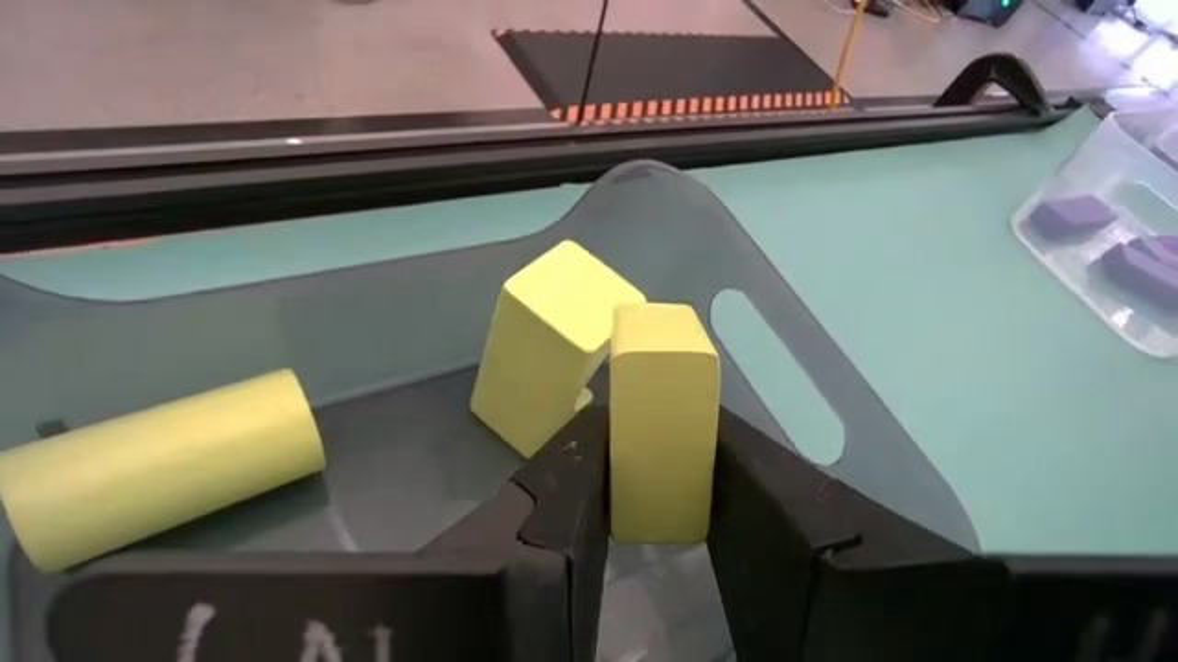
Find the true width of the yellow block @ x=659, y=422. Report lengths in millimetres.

Around 16 millimetres, I'd say.

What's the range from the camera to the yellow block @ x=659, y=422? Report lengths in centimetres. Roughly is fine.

I'd estimate 9 centimetres.

